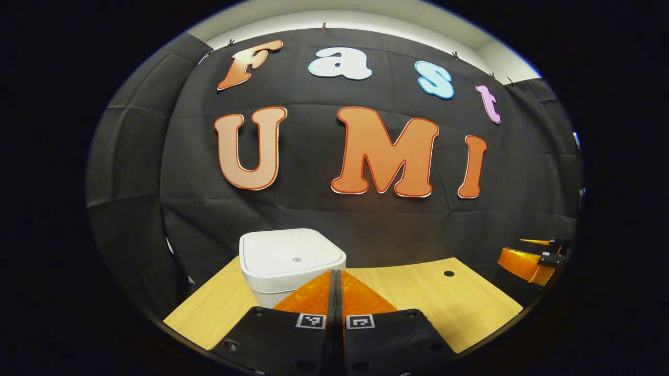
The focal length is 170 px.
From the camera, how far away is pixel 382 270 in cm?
71.9

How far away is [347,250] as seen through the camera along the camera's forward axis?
68.8 centimetres

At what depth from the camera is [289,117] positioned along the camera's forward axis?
1.725 feet

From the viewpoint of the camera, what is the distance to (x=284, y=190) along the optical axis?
59.8 centimetres

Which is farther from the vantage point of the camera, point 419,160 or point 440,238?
point 440,238

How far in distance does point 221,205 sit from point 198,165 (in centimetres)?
23.6

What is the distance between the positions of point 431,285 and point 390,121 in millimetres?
787

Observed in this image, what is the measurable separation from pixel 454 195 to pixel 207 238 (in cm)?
123.6

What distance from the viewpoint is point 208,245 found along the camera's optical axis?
682 millimetres

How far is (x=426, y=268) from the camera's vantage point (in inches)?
27.31

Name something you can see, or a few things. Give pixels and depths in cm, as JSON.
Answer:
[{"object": "white bin", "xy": [272, 284], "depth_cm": 25.8}, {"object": "wooden desk", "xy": [418, 293], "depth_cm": 51.1}]

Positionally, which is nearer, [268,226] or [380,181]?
[380,181]

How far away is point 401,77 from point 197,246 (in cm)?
133.4

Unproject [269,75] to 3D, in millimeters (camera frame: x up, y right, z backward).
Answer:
(543, -265, -479)

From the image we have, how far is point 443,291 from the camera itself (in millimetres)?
482

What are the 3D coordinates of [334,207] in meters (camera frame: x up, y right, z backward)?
(-0.057, -0.003, -0.618)

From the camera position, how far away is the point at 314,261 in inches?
12.92

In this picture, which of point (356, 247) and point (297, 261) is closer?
point (297, 261)
